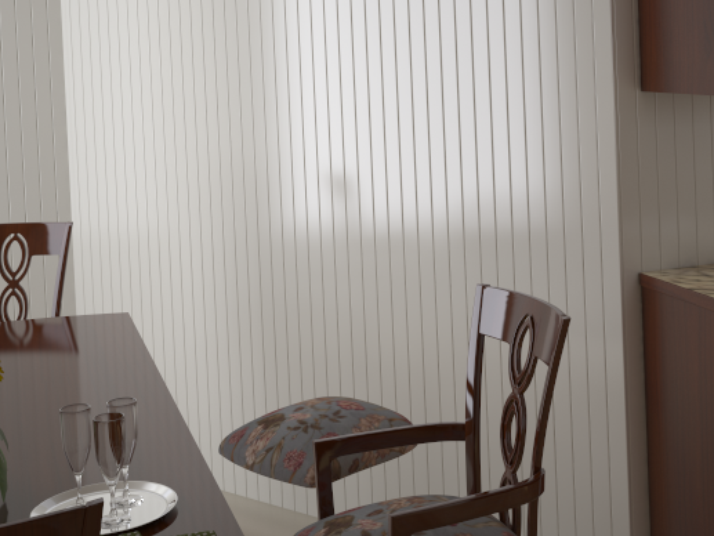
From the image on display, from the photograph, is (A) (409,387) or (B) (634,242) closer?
(B) (634,242)

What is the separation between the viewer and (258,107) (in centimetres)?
371

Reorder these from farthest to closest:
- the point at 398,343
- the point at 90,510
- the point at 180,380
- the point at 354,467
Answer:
1. the point at 180,380
2. the point at 398,343
3. the point at 354,467
4. the point at 90,510

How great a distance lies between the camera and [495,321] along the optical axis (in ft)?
7.51

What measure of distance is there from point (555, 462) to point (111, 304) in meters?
1.81

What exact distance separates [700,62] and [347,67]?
44.8 inches

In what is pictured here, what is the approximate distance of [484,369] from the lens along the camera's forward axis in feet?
10.9

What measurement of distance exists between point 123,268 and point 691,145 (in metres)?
2.09

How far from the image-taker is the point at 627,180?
9.66ft

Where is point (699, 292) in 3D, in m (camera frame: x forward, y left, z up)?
(2.74, -0.77, -0.06)

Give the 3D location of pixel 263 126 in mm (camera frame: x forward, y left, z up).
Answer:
(3714, 285, 429)

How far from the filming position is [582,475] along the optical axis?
10.4ft

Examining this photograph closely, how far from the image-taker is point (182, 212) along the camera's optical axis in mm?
4023

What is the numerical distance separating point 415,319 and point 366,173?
0.43m

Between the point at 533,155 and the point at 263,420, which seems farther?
the point at 533,155

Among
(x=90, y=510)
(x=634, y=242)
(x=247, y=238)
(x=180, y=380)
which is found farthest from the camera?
(x=180, y=380)

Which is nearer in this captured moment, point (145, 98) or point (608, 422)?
point (608, 422)

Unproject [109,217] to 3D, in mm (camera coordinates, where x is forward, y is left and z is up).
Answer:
(4281, 844, 179)

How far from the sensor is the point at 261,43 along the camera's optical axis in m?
3.66

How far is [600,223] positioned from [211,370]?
1554mm

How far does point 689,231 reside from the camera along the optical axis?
3.02 meters

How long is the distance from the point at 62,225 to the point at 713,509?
1861 millimetres

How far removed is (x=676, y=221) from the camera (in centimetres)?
300
